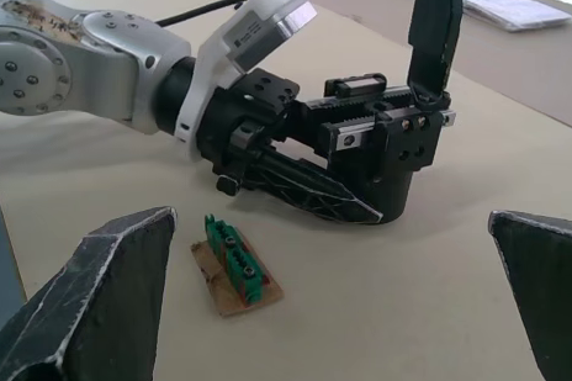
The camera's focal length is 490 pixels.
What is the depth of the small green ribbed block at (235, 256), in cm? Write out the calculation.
Actual span: about 1.4 cm
Edges: (222, 265), (248, 249)
Apparent span = sqrt((248 - 222)^2 + (265 - 249)^2) = 31 px
Depth = focal length * actual span / apparent span = 490 * 1.4 / 31 = 22.1 cm
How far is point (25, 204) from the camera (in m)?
0.257
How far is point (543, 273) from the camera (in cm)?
8.6
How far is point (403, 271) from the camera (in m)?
0.239
